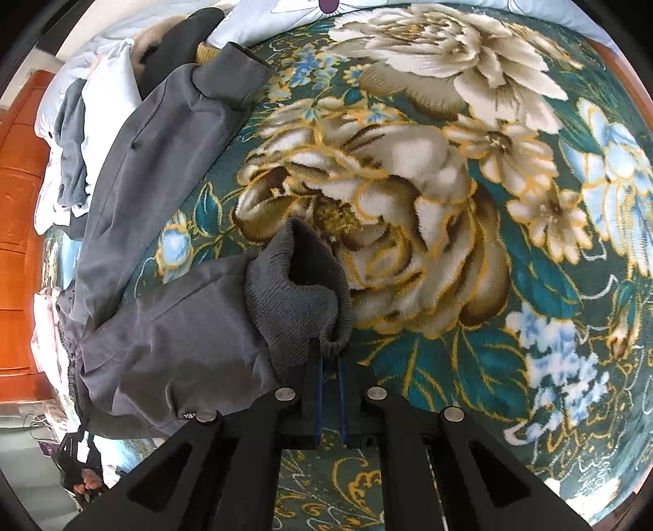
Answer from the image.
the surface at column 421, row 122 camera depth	0.160 m
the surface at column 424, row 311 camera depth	0.152 m
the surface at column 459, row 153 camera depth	0.151 m
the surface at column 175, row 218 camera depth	0.231 m
